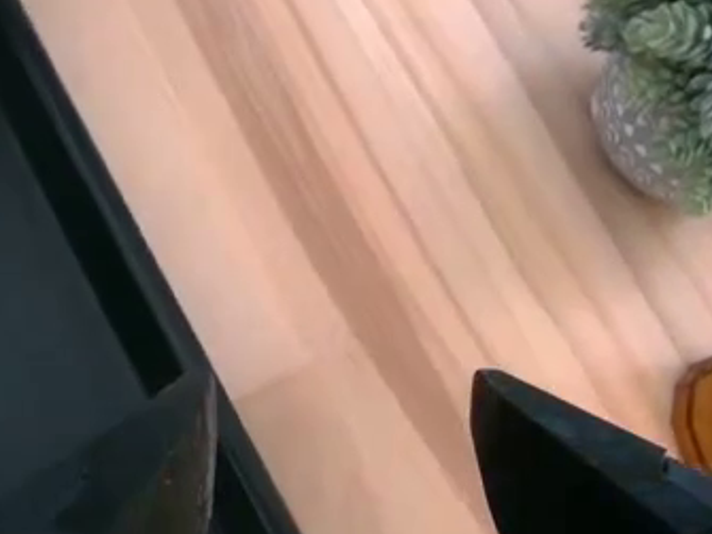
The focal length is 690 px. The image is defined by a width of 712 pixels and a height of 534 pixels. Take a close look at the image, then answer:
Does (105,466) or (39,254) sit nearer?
(105,466)

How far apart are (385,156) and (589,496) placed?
0.821ft

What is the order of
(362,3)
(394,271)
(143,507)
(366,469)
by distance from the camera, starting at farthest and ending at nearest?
(362,3) > (394,271) > (366,469) > (143,507)

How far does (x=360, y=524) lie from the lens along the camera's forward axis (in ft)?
0.844

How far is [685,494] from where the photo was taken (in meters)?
0.069

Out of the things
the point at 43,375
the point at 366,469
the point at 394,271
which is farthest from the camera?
the point at 394,271

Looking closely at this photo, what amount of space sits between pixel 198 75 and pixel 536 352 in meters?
0.189

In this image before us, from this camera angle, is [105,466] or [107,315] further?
[107,315]

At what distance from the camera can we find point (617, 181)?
1.169 ft

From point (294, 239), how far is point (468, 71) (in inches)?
5.19

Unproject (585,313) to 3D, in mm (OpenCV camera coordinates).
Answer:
(103, 21, 324)

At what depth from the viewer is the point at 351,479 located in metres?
0.261

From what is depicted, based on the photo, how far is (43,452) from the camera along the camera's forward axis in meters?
0.224

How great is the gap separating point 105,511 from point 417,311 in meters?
0.237

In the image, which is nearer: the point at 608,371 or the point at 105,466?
the point at 105,466

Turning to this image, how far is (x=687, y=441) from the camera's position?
1.029ft

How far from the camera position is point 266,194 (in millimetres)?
287

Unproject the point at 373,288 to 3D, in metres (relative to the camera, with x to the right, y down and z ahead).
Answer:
(0.006, 0.009, 0.291)

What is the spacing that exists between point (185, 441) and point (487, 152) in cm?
27.5

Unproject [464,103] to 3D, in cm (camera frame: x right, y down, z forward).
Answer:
(5.1, -7.8, 33.9)

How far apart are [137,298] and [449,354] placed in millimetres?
130

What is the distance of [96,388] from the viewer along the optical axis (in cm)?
23.6

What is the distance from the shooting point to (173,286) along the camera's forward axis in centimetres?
26.0
